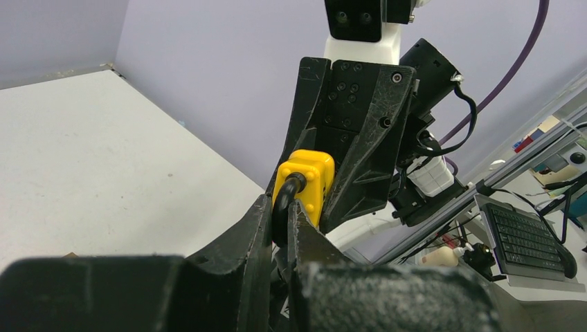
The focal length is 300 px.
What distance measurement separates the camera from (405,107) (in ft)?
0.628

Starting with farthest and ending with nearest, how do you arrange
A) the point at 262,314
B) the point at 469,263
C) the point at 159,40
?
the point at 469,263 → the point at 159,40 → the point at 262,314

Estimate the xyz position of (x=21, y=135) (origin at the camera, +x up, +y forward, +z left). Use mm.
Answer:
(69, 598, 547)

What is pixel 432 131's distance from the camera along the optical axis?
74.3 centimetres

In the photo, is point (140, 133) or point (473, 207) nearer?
point (473, 207)

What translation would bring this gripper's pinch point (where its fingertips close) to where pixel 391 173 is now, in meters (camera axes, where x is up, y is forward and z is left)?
(0.014, 0.057, -0.074)

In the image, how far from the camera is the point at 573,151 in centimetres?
55.4

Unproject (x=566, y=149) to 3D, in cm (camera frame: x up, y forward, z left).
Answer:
(3.8, 56.2, -52.2)

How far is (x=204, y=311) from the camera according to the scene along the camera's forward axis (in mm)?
45

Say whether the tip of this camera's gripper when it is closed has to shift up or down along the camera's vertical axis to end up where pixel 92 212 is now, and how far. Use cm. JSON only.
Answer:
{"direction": "down", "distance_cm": 6.6}

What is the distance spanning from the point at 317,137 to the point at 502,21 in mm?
615

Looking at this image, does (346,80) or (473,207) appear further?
(473,207)

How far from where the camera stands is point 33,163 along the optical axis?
0.575 metres

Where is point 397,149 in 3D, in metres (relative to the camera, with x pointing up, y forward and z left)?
(0.014, 0.201, -0.071)

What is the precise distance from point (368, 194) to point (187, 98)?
820 mm

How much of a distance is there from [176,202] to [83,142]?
9.59 inches

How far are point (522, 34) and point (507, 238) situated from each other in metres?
0.413

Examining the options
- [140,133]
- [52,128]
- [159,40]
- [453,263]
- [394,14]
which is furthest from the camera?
[453,263]

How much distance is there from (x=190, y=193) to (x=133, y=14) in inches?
21.38

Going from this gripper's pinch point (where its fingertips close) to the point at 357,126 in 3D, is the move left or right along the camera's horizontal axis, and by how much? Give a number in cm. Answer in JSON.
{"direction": "right", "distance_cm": 5.2}

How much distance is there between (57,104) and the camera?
2.286 ft

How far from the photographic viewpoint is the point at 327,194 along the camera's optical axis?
170 mm

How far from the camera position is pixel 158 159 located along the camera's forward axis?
2.452 feet

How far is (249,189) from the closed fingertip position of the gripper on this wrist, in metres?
0.718

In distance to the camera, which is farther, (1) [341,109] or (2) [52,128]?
(2) [52,128]

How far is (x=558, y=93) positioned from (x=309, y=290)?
840 mm

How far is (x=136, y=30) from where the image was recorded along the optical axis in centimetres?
85.8
